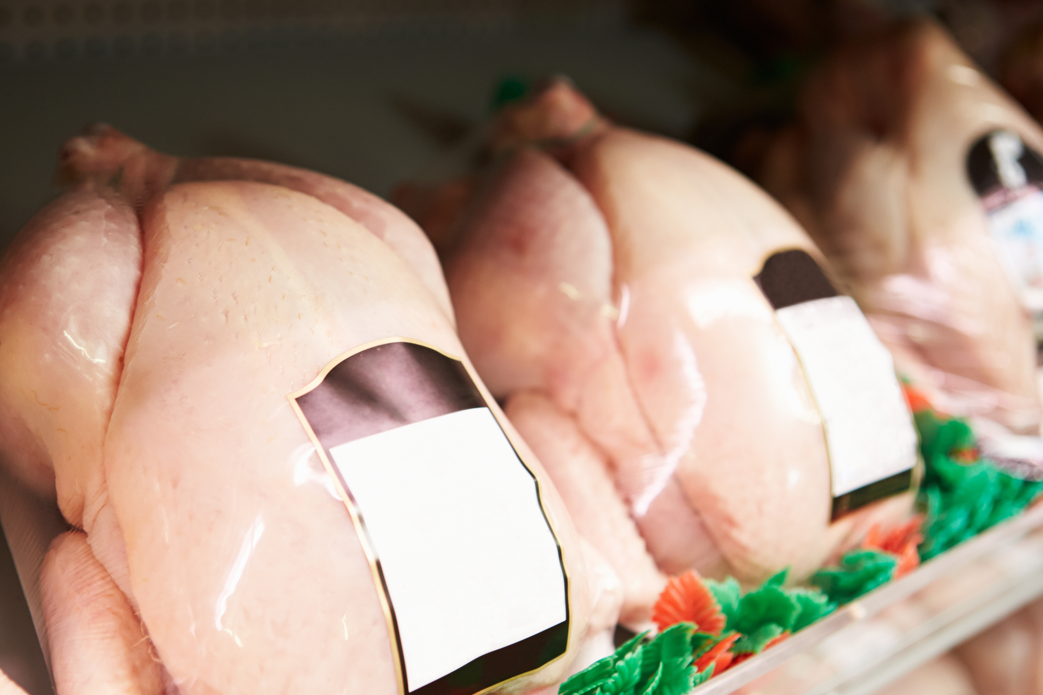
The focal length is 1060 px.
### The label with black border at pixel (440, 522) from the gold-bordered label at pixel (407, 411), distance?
roughly 1.5 inches

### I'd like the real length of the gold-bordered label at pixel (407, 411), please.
roughly 4.8 inches

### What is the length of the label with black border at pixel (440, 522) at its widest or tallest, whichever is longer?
roughly 4.7 inches

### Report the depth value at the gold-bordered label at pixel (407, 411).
roughly 13.9 inches

